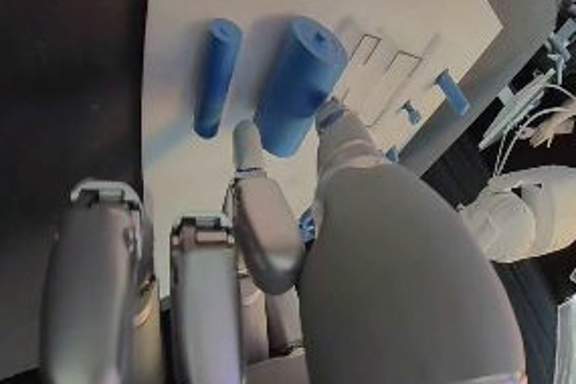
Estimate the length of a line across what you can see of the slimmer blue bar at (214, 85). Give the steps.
Real size ≈ 4.9 cm
Edges: (205, 138), (227, 21)
Apparent size = √((227 − 205)² + (138 − 21)²) = 119 px
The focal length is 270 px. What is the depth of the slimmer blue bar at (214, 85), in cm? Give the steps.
Distance from the camera = focal length × real size ÷ apparent size = 270 × 4.9 ÷ 119 = 11.1 cm
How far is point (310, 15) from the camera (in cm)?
13.2
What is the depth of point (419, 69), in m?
0.23
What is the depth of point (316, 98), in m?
0.13
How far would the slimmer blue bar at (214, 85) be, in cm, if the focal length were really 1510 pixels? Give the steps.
Distance from the camera = focal length × real size ÷ apparent size = 1510 × 4.9 ÷ 119 = 62.2 cm
